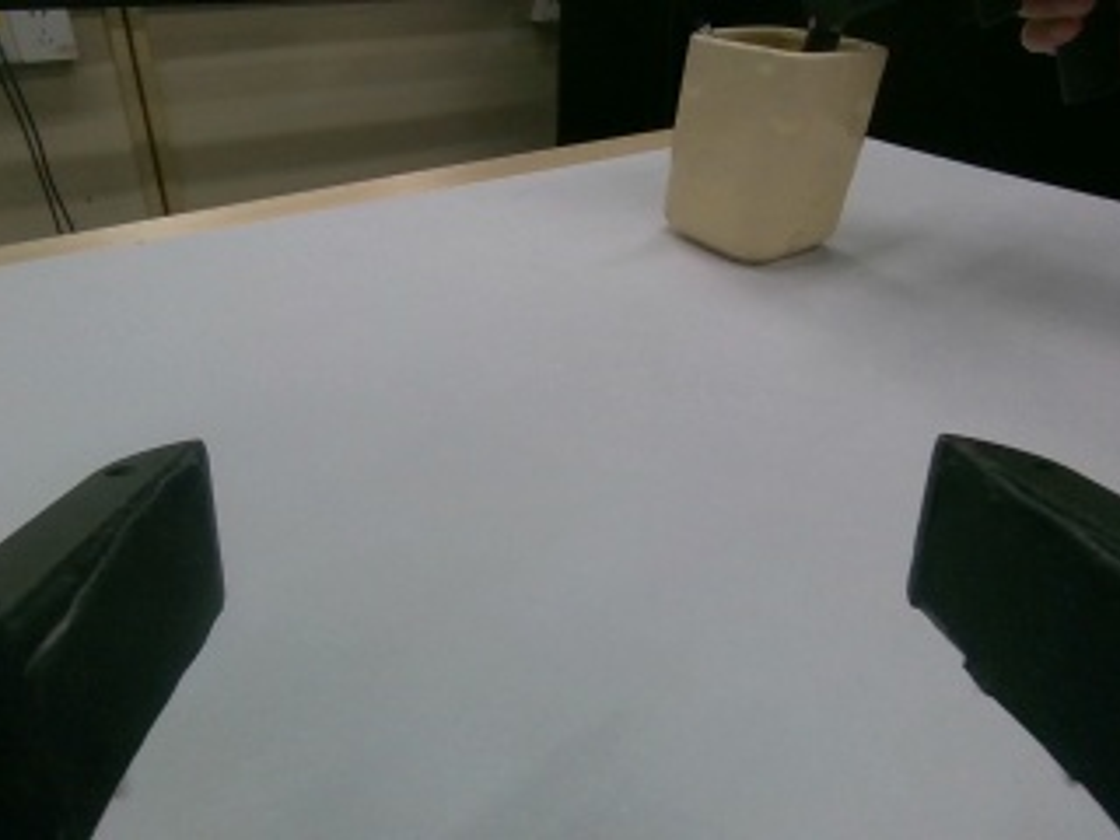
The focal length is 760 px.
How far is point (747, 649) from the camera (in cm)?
20.6
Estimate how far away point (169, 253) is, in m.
0.405
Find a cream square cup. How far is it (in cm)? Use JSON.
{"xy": [775, 99], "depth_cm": 36.7}
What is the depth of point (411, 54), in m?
1.558
